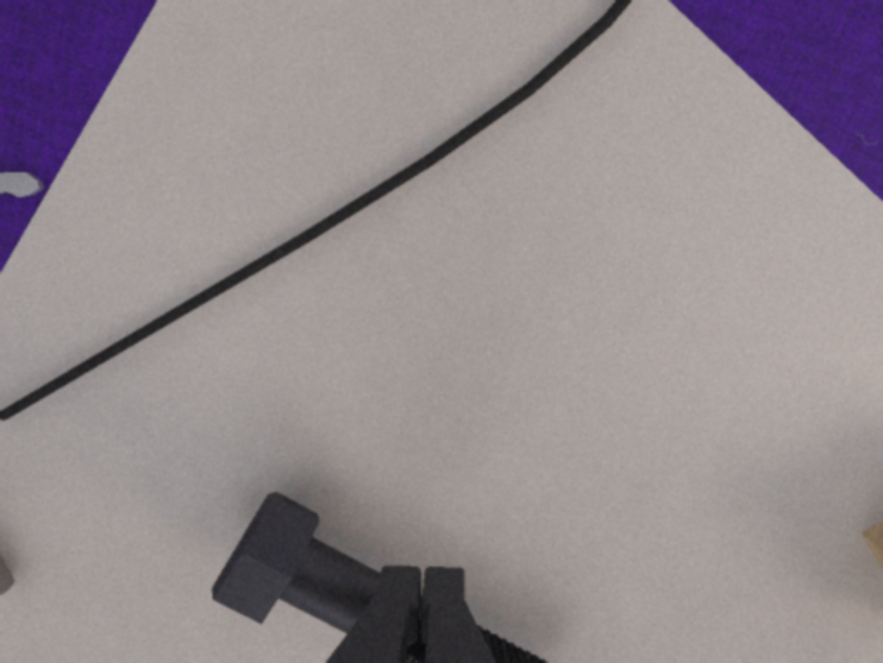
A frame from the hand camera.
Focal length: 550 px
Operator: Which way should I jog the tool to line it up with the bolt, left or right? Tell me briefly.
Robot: That's left.
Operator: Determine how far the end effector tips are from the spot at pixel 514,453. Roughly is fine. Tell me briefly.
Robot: I estimate 0.05m.
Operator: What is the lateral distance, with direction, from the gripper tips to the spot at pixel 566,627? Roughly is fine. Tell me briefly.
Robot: 0.05m to the right or so.
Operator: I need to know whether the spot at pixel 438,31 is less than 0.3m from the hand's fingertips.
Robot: Yes
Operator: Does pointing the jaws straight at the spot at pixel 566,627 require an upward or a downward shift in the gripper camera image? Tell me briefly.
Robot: Direction: down.
